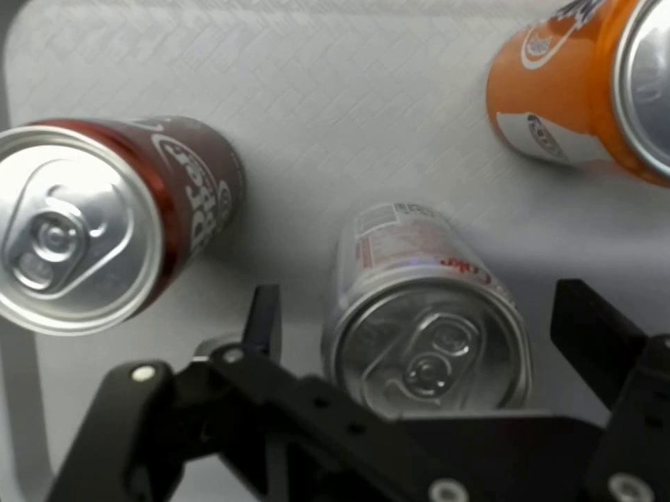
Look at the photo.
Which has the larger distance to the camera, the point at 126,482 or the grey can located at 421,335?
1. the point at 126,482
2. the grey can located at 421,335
2
